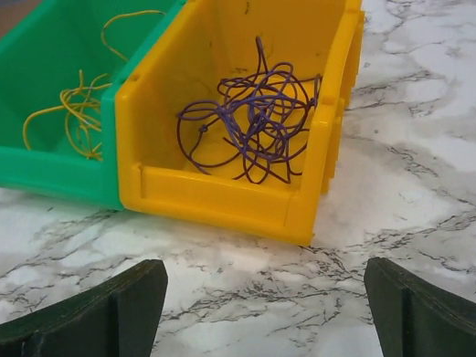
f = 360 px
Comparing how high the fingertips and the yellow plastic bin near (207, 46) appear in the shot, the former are lower.
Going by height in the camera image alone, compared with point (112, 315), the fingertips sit higher.
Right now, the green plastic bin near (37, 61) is 25.5 cm from the gripper tips.
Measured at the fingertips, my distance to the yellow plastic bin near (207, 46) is 20.2 cm.
